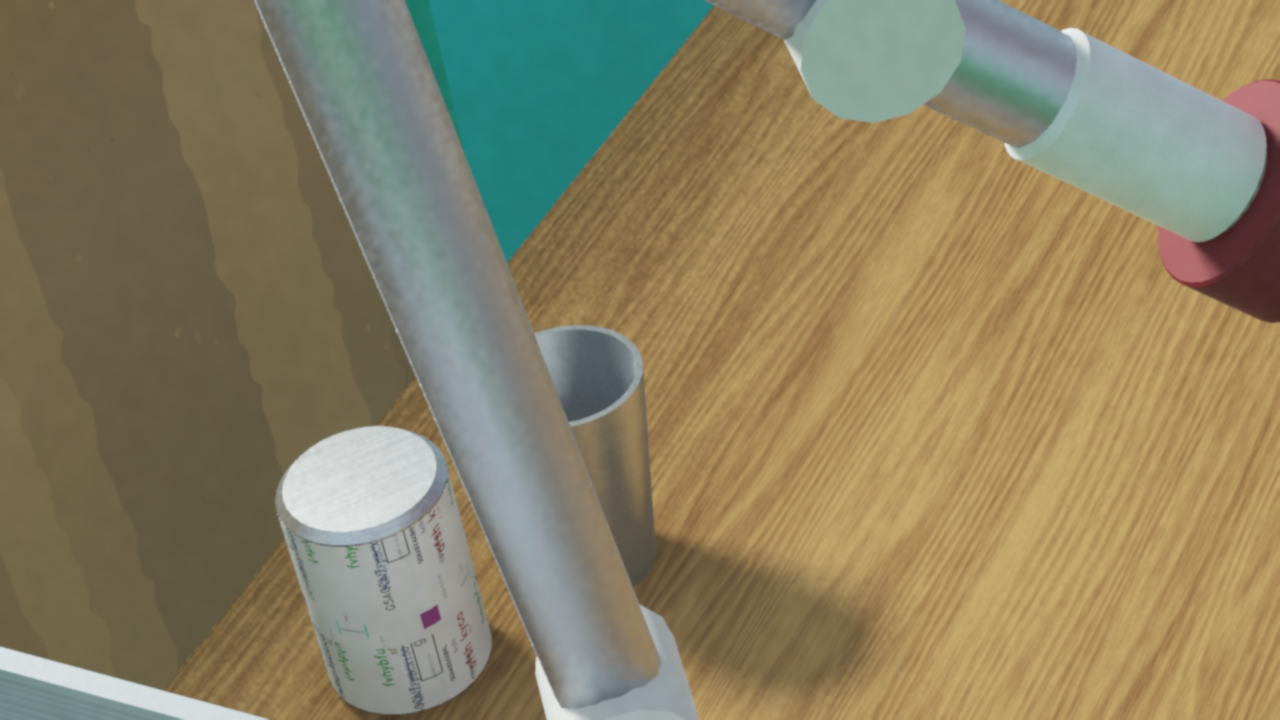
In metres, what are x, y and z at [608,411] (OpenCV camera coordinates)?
(-0.013, 0.022, 1.150)

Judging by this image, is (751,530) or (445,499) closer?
(445,499)

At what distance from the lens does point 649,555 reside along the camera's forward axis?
4.019ft

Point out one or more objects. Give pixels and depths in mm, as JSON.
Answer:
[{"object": "can", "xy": [385, 569], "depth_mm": 1126}]

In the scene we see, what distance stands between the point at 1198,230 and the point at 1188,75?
0.601m

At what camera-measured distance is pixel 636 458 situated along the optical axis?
3.875 feet

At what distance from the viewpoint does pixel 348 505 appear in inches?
44.43

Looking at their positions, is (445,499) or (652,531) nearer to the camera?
(445,499)

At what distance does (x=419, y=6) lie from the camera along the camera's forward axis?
5.897 feet

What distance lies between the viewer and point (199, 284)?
1.670m

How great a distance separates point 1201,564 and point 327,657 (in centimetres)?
38.3

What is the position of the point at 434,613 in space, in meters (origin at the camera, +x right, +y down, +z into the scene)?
(-0.087, 0.108, 1.151)

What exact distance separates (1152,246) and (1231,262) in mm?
480

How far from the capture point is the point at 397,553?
112.3cm

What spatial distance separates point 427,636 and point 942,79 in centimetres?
41.8

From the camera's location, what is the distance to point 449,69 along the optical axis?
6.001ft

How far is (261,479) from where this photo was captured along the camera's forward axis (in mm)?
1770

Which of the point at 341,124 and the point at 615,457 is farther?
the point at 615,457
